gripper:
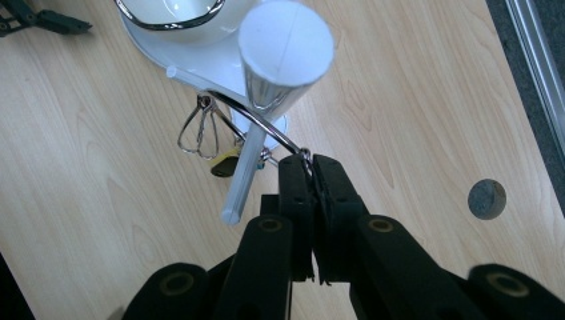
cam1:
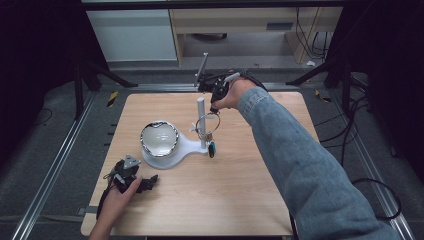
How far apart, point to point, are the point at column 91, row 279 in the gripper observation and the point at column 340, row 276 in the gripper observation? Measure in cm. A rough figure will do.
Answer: Around 32 cm
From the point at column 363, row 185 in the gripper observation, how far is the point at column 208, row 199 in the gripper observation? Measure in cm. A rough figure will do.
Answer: Around 17 cm
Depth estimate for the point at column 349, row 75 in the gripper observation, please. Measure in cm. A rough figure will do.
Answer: Around 32 cm
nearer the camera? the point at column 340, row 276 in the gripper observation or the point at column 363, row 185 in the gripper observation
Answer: The point at column 340, row 276 in the gripper observation
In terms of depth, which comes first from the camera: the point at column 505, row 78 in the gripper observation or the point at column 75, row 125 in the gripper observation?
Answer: The point at column 75, row 125 in the gripper observation
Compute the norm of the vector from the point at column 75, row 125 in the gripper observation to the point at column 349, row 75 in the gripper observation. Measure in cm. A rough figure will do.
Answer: Around 29 cm
